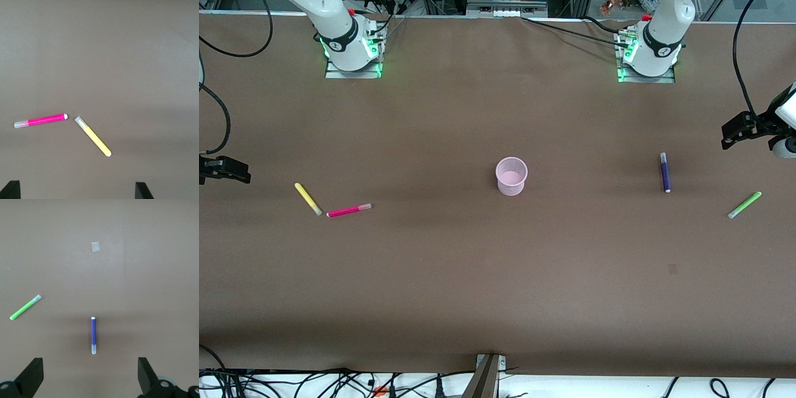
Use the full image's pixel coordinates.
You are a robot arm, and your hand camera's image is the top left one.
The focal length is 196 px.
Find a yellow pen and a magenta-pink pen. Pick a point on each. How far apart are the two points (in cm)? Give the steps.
Yellow pen: at (93, 137), depth ≈ 49.6 cm
Magenta-pink pen: at (40, 121), depth ≈ 48.6 cm
Difference across the image ≈ 13.7 cm
Depth difference = 49.6 − 48.6 = 1.0 cm
Straight-line distance = √(difference across the image² + depth difference²) = √(13.7² + 1.0²) = 13.7 cm
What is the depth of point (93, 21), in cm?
44.5
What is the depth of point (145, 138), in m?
0.508
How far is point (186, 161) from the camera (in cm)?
52.5
